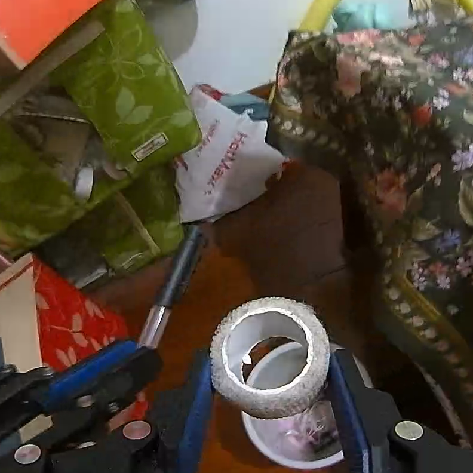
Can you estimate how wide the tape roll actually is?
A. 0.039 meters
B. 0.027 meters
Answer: A
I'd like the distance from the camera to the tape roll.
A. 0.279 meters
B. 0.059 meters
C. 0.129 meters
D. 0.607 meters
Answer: C
